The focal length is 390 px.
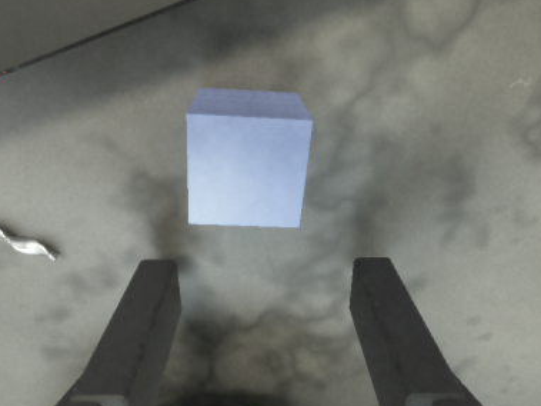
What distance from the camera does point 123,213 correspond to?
0.321ft

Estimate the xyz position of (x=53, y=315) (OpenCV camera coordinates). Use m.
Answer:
(-0.063, 0.032, 0.112)

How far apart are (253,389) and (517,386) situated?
0.09m

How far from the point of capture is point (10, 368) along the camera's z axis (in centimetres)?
12.1

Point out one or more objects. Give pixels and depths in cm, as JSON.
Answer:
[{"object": "block", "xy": [247, 157], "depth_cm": 7.0}]

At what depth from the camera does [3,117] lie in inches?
3.33

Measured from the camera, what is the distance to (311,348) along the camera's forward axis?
0.408 ft

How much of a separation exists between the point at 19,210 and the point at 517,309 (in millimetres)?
143

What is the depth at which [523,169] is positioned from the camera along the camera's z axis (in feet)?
0.33

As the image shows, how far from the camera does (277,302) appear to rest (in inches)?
4.51

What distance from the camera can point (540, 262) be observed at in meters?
0.11

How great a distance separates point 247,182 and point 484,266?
0.262 ft

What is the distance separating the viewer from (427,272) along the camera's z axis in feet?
0.37

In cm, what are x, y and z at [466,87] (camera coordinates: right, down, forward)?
(4.4, -2.6, 8.8)
